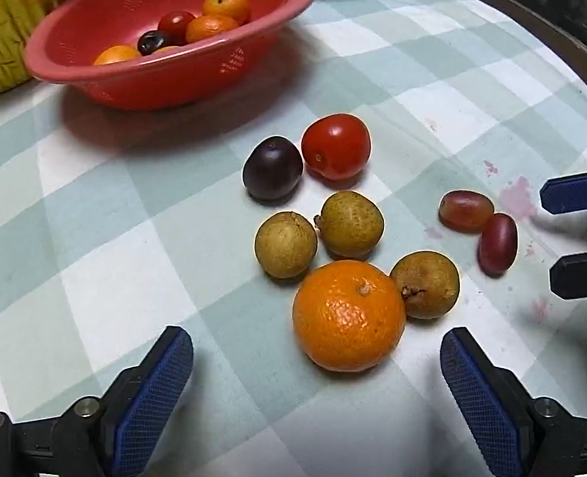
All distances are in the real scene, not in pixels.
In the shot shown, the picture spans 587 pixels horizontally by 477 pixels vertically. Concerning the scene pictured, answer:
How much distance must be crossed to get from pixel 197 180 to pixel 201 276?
0.053m

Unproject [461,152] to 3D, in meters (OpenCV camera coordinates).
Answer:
(0.098, -0.051, 0.192)

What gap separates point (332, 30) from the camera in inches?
10.06

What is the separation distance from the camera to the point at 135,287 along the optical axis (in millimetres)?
148

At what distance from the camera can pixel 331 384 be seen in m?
0.130

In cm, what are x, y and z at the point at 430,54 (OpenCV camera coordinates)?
(10.6, -14.6, 24.6)

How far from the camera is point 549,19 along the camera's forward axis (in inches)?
54.56

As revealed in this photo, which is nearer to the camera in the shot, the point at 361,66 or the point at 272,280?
the point at 272,280

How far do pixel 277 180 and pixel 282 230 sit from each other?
32 millimetres

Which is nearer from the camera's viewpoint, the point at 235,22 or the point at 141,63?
the point at 141,63

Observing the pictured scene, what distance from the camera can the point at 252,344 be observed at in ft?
0.451

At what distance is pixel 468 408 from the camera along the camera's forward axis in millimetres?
90

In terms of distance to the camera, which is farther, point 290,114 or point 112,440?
point 290,114

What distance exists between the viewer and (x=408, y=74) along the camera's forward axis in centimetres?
22.8

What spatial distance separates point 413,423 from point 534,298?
0.282ft

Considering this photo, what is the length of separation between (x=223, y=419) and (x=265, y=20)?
0.177 meters

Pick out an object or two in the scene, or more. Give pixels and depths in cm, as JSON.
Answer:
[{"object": "tomato", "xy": [336, 146], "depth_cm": 15.9}, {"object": "round table", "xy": [32, 223], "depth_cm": 16.2}, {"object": "red colander bowl", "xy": [175, 79], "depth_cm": 16.8}, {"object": "dark plum", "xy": [272, 167], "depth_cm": 15.6}]

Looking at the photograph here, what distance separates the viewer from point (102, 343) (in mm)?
134
